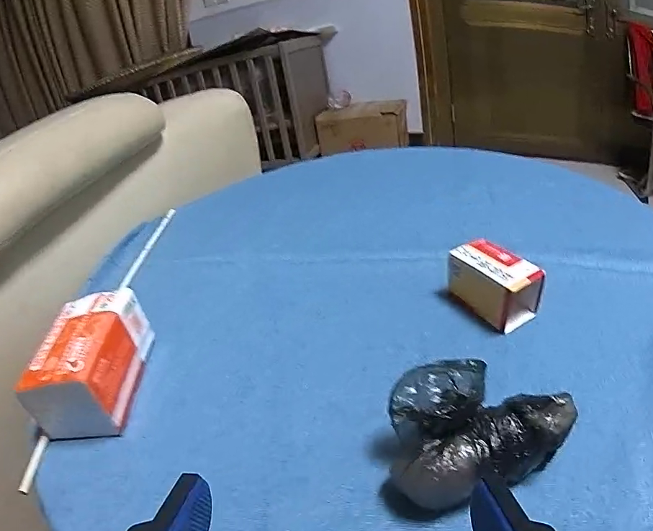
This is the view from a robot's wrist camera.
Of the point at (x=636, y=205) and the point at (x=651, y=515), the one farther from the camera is the point at (x=636, y=205).
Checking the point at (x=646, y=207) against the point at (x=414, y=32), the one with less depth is the point at (x=646, y=207).
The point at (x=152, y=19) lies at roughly 105.8 inches from the camera.
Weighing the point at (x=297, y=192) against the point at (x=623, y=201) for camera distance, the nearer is the point at (x=623, y=201).
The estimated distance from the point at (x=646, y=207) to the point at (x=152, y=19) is 127.7 inches.
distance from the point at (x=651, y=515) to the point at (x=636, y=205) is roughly 20.2 inches
